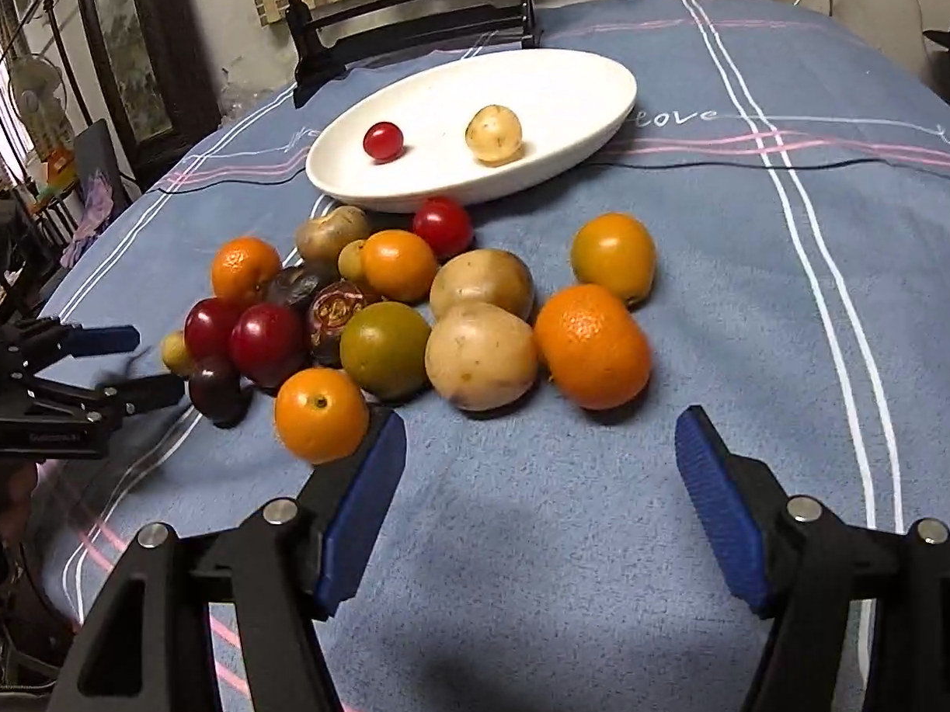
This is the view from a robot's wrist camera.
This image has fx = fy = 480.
Is the big orange at pixel (595,351)'s width under 5 cm? (yes/no)
=> Yes.
I need to know which is nearer the camera, the black stand at pixel (323,64) or the blue cloth at pixel (889,327).
=> blue cloth
Tell me how far it is between the blue cloth at pixel (889,327) and the black stand at pixel (323,64). In centimetres, please.
=> 75.2
Identify the one closer to the camera: the big orange at pixel (595,351) or the white plate at pixel (569,98).
=> big orange
